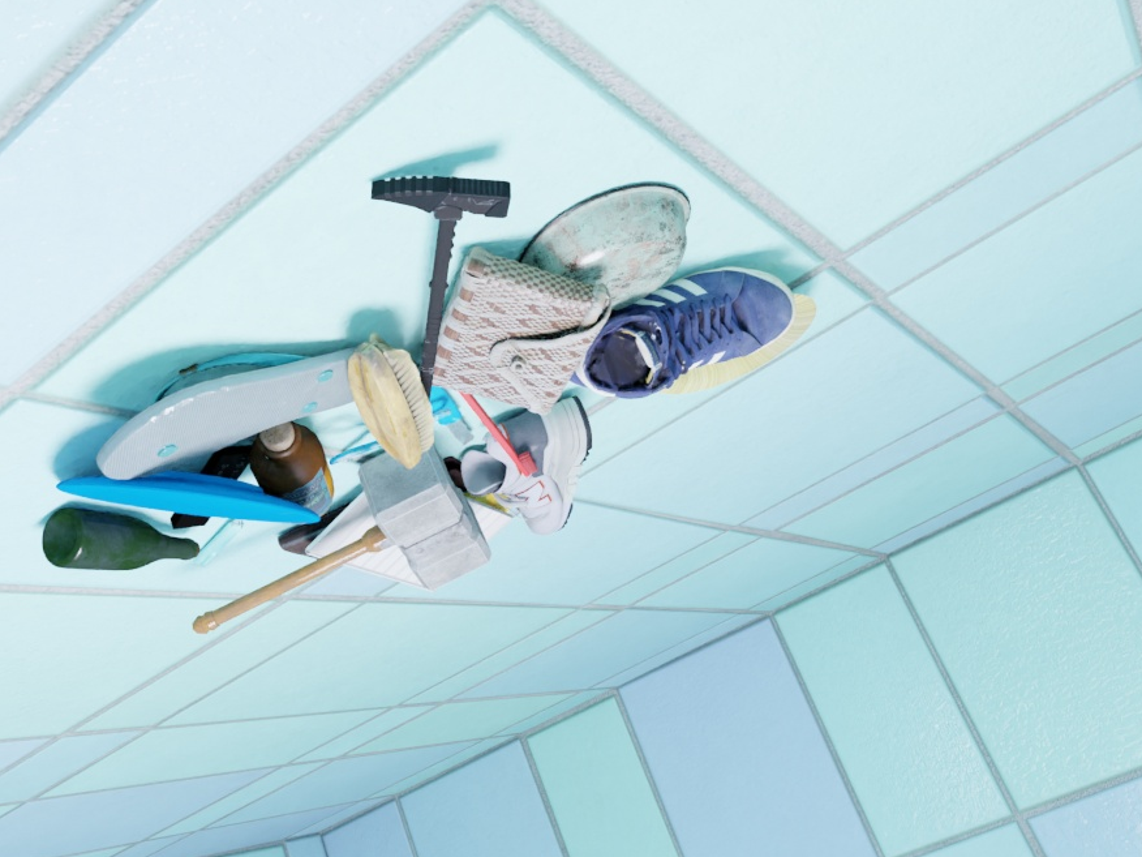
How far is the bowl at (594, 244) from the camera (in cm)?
100.3
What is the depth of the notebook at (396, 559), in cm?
136.3
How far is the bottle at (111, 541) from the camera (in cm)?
115.3
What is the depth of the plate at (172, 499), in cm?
104.5
